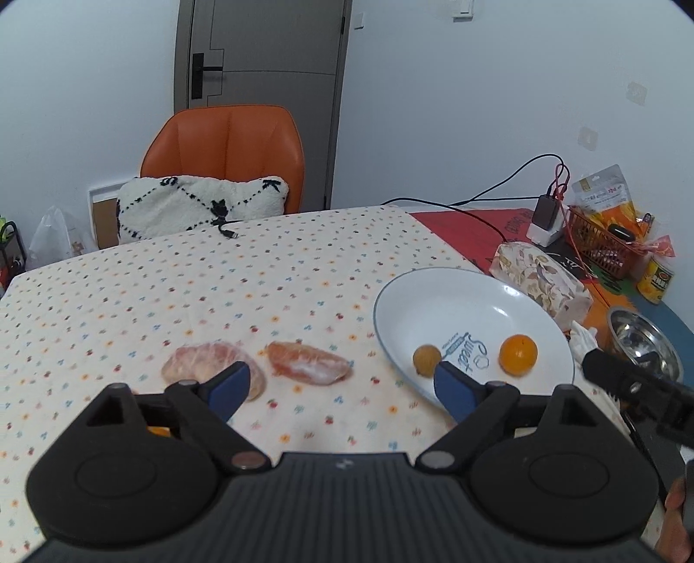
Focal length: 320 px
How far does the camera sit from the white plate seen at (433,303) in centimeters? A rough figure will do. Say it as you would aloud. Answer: Thirty-four centimetres.
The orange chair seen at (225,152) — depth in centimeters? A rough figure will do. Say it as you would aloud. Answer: Eighty-two centimetres.
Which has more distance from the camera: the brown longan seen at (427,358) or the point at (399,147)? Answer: The point at (399,147).
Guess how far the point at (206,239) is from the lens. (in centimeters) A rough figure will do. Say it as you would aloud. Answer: Forty-four centimetres.
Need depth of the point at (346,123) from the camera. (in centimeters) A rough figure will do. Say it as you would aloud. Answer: One hundred fifty-seven centimetres.
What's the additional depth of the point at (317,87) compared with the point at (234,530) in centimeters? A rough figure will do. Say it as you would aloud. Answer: One hundred forty-four centimetres.
